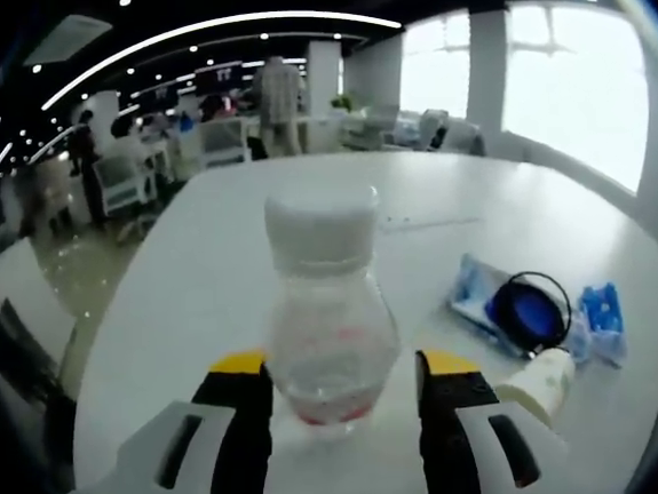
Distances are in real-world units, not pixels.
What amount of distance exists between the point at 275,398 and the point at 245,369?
0.106 m

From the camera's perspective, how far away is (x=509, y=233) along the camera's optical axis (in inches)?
15.01

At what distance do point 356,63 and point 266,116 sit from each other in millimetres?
4445

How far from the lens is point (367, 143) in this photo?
240.4 cm

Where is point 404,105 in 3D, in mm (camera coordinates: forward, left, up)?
(3821, -1374, 2650)

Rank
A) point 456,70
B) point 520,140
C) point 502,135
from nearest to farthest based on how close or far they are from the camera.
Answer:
point 520,140 → point 502,135 → point 456,70

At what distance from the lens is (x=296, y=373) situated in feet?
0.252

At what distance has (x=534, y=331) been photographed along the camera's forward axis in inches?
7.04

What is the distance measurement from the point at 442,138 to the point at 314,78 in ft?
13.165

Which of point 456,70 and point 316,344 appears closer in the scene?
point 316,344

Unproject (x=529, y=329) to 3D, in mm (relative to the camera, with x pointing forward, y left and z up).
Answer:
(182, -213, -88)

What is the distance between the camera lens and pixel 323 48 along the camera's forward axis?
412.8 centimetres

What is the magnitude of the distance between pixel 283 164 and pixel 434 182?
48.5cm

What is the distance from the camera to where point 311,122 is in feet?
8.770

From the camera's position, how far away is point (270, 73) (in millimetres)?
1947

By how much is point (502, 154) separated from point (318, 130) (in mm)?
2247

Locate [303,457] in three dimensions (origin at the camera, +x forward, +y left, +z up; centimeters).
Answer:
(12.5, 2.1, -15.2)

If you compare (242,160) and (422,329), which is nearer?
(422,329)

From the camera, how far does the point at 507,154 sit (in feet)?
6.780

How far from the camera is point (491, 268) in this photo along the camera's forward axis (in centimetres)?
27.0

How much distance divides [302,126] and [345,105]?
0.897 metres

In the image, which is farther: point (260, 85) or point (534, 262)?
point (260, 85)

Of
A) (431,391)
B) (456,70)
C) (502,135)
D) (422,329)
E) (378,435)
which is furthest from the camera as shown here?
(456,70)
